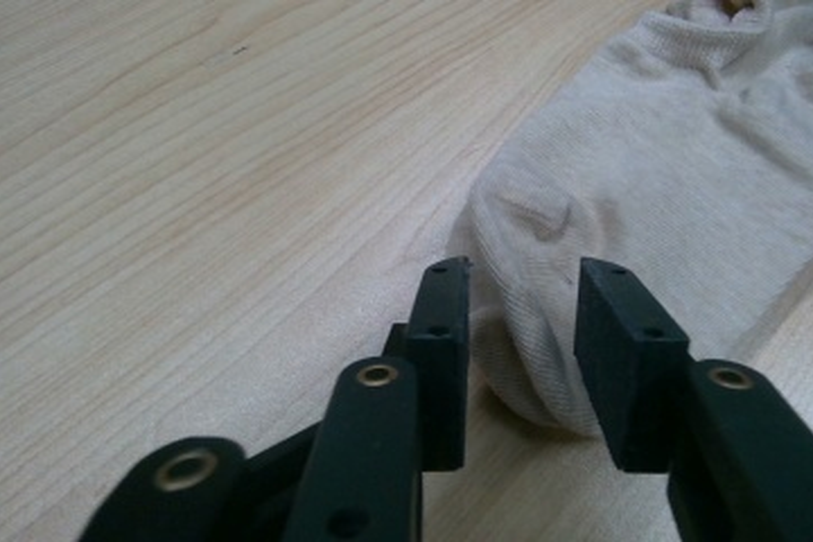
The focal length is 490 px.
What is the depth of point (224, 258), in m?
0.14
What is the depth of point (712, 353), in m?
0.11
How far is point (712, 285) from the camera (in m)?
0.12
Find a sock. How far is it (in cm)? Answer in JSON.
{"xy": [687, 168], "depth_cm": 14.2}
